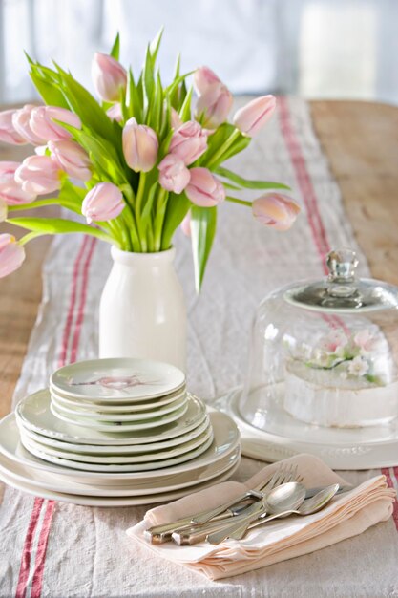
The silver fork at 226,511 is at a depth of 162 centimeters.
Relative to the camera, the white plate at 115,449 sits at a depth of 168 centimeters.
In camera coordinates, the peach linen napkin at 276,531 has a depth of 158 centimeters.
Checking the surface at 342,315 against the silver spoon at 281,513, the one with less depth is the silver spoon at 281,513.
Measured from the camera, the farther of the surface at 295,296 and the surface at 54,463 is the surface at 295,296.
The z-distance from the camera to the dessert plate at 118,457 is 168 centimeters.
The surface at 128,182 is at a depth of 193 centimeters.
